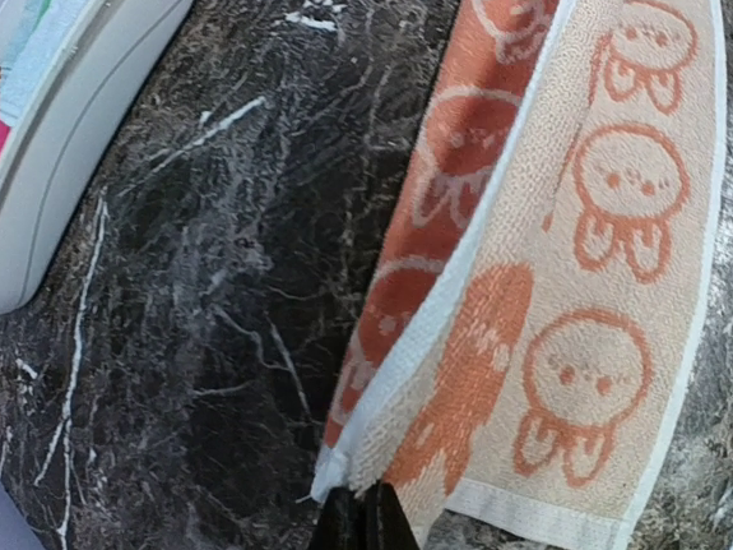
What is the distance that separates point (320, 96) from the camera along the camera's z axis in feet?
0.673

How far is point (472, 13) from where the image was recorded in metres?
0.180

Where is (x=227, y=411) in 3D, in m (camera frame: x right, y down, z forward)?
(-0.065, 0.065, 0.193)

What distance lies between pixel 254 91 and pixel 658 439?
0.252 metres

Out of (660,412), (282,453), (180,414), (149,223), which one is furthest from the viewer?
(149,223)

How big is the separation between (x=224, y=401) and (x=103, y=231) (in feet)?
0.479

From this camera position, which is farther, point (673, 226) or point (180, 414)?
point (180, 414)

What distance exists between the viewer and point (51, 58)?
0.192 m

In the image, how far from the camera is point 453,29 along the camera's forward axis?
0.606ft

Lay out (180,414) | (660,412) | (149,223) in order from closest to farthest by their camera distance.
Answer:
(660,412)
(180,414)
(149,223)

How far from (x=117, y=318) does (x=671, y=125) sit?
30.0 cm

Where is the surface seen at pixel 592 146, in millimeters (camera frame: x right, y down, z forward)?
(91, -52, 156)

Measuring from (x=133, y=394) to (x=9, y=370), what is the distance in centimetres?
17.6

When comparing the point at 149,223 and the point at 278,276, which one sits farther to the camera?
the point at 149,223

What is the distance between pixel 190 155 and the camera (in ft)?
0.754

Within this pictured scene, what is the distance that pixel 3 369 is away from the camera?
0.279 metres

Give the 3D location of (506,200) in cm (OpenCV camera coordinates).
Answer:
(3.9, -2.1, 11.7)

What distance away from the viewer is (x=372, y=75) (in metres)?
0.197

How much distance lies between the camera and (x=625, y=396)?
0.138 m

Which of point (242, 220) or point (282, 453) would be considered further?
point (242, 220)

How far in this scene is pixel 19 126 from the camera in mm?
180

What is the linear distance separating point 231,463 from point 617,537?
17.1 centimetres

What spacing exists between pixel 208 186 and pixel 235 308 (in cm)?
6.9
